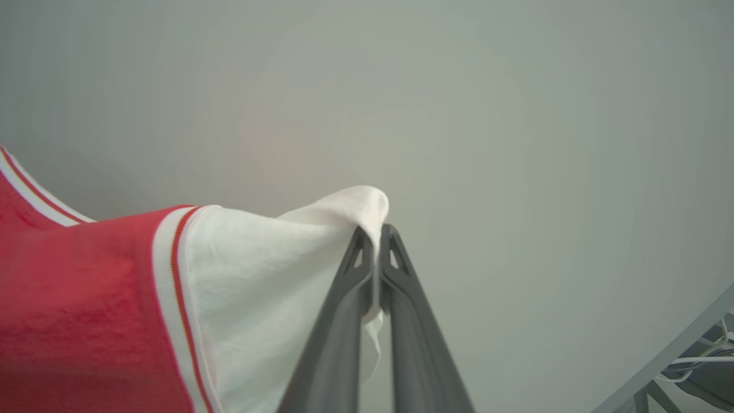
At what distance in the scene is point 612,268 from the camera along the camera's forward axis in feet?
0.940

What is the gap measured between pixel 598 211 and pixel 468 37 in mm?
210

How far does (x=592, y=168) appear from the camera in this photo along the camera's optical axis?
26.1cm

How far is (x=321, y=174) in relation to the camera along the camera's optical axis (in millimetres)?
270

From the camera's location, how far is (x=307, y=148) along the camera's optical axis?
0.265m

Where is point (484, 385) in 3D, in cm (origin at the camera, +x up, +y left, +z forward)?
(-22.9, -15.1, 35.2)

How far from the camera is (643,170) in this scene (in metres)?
0.257

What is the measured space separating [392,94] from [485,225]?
0.159 meters

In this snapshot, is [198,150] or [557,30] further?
[198,150]

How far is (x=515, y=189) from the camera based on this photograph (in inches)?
10.71

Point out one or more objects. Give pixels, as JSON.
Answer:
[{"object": "garment", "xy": [74, 298]}]

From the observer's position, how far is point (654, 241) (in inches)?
10.69

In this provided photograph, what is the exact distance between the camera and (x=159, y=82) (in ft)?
0.824

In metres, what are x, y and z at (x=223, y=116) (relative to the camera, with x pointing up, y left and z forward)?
(0.082, 0.131, 0.258)

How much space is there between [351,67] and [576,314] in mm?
351

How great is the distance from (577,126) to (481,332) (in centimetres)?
24.0

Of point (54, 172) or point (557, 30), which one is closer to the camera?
point (557, 30)
